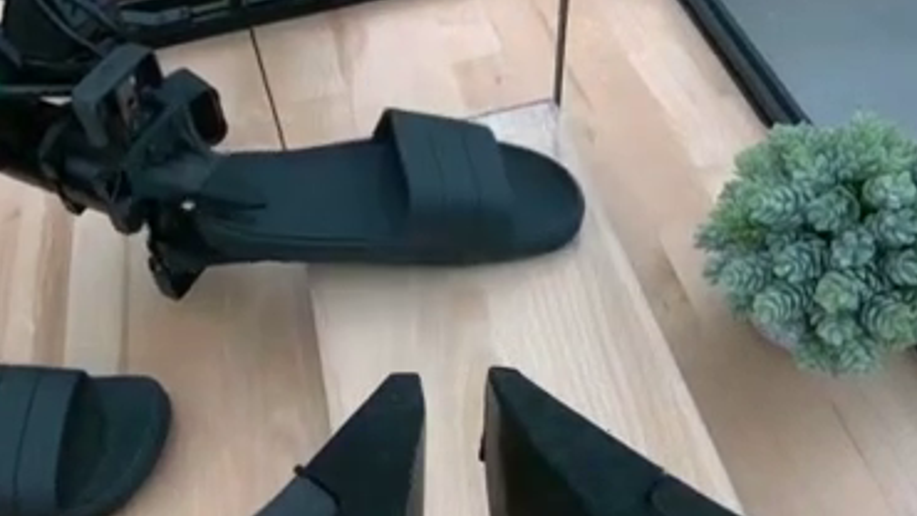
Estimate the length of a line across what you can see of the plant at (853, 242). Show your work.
Actual size: about 12.5 cm
Edge pixels: (833, 128), (875, 365)
Apparent size = sqrt((875 - 833)^2 + (365 - 128)^2) = 241 px
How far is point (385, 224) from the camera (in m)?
0.47
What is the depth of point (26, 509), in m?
0.46
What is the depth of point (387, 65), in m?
0.70
